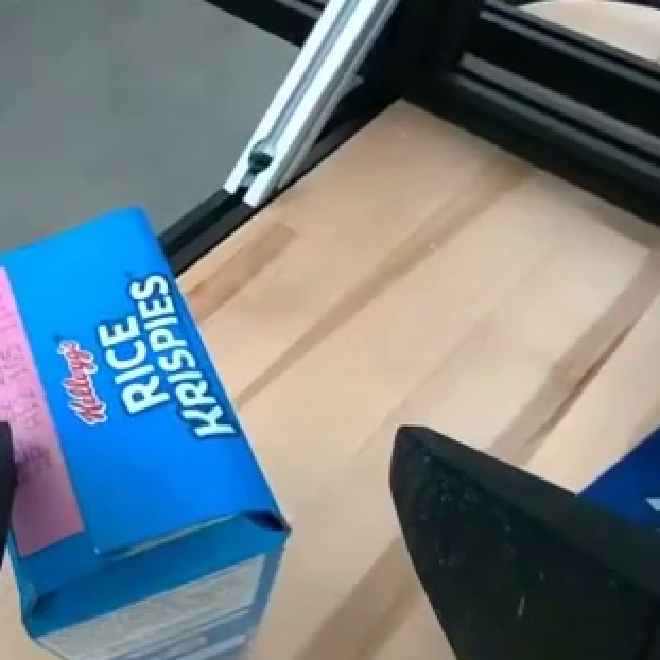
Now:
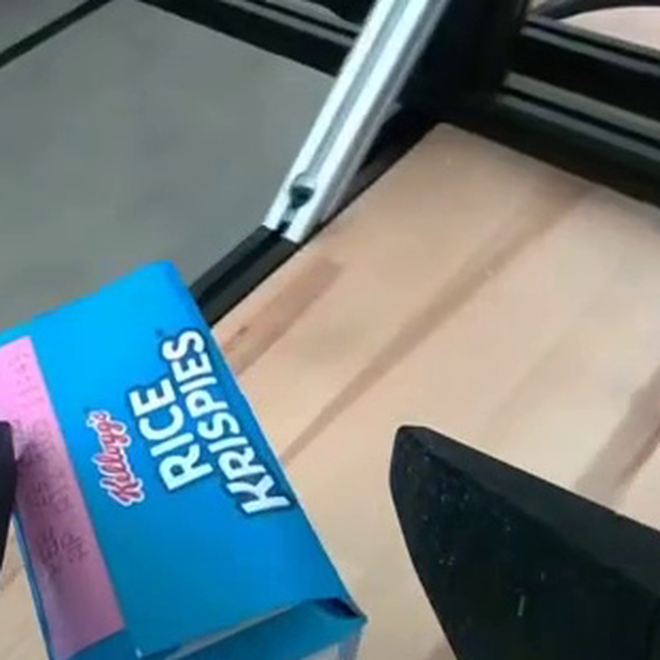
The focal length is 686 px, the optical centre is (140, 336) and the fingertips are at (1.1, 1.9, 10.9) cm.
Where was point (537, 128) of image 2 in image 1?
[488, 110]
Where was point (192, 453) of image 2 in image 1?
[152, 382]
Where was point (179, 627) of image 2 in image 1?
[130, 531]
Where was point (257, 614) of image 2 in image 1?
[198, 522]
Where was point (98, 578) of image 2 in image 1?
[62, 486]
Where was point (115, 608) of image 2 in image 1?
[76, 512]
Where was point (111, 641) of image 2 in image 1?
[72, 540]
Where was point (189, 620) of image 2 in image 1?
[138, 527]
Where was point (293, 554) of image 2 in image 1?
[234, 474]
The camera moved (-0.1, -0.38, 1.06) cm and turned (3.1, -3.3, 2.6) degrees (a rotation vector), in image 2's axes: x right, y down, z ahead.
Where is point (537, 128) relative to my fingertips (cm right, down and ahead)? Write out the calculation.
Match in image 1: (488, 110)
Lens distortion: small, but the point shifts too little to triangulate reliably
Depth ≈ 29.2 cm
Right of the camera ≈ 17.1 cm
Down from the camera ≈ -9.0 cm
From the fingertips = (right, down, depth) - fingertips = (17.1, -9.0, 29.2) - (1.1, 1.9, 10.9) = (16.0, -10.9, 18.3) cm
Would the fingertips close on that exact spot? no
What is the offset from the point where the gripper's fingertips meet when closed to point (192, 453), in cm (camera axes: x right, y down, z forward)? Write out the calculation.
Match in image 1: (152, 382)
Lens distortion: small
Without the rotation = (152, 382) rotated by (-3.1, 3.3, -2.6) degrees = (195, 418)
Disparity in y = 418 - 453 = -35 px
Pixels from centre = 418 - 336 = 82 px
Depth = (focal length * move down - pixels from centre * move ahead) / disparity = (686 * (-0.38) - 82 * 1.06) / (-35) = (-260.68 - 86.92) / (-35) = -347.6 / (-35) = 9.9 cm
Right of the camera = (x - centre x) * depth / focal length = (192 - 140) * 9.9 / 686 = 0.8 cm
Down from the camera = (y - centre y) * depth / focal length = (453 - 336) * 9.9 / 686 = 1.7 cm
From the fingertips = (right, down, depth) - fingertips = (0.8, 1.7, 9.9) - (1.1, 1.9, 10.9) = (-0.3, -0.2, -1.0) cm
Would the fingertips close on that exact spot? yes
